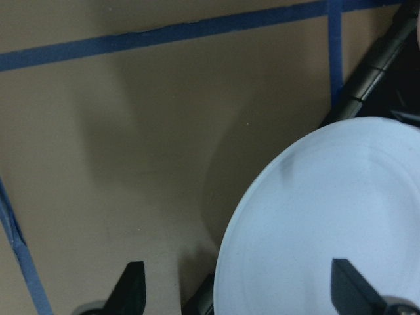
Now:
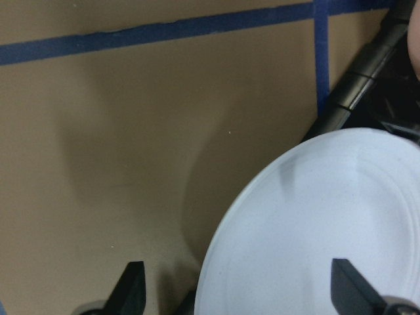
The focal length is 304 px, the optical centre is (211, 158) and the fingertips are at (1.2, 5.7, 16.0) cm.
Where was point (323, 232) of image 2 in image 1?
[337, 218]
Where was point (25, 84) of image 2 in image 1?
[66, 81]
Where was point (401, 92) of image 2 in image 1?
[413, 84]
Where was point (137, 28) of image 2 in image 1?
[164, 28]
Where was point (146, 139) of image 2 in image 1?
[170, 130]
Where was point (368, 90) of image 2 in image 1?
[379, 81]
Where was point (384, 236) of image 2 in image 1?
[397, 224]
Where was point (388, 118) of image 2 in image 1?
[398, 107]
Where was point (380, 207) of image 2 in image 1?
[393, 195]
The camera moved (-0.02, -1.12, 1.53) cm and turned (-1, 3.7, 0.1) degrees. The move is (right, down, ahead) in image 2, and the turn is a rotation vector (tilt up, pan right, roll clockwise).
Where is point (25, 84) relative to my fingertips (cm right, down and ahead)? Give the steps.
In image 1: (66, 81)
Lens distortion: small, but the parallax is too slight for a reliable depth
Estimated depth ≈ 16.7 cm
Right of the camera = (x − centre x) × depth ÷ focal length = (25 − 211) × 16.7 ÷ 304 = -10.2 cm
Down from the camera = (y − centre y) × depth ÷ focal length = (84 − 158) × 16.7 ÷ 304 = -4.1 cm
From the fingertips = (right, down, depth) − fingertips = (-10.2, -4.1, 16.7) − (1.2, 5.7, 16.0) = (-11.4, -9.8, 0.7) cm
Would the fingertips close on that exact spot? no
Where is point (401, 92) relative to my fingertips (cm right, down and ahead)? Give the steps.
In image 1: (413, 84)
Lens distortion: small
Without the rotation = (413, 84) rotated by (1, -3.7, -0.1) degrees = (386, 81)
Parallax in x = 386 − 401 = -15 px
Pixels from centre = 386 − 211 = 175 px
Depth = (focal length × move right − pixels from centre × move ahead) ÷ parallax = (304 × (-0.02) − 175 × 1.53) ÷ (-15) = (-6.08 − 267.75) ÷ (-15) = -273.83 ÷ (-15) = 18.3 cm
Right of the camera = (x − centre x) × depth ÷ focal length = (401 − 211) × 18.3 ÷ 304 = 11.4 cm
Down from the camera = (y − centre y) × depth ÷ focal length = (92 − 158) × 18.3 ÷ 304 = -4.0 cm
From the fingertips = (right, down, depth) − fingertips = (11.4, -4.0, 18.3) − (1.2, 5.7, 16.0) = (10.2, -9.7, 2.3) cm
Would the fingertips close on that exact spot? no
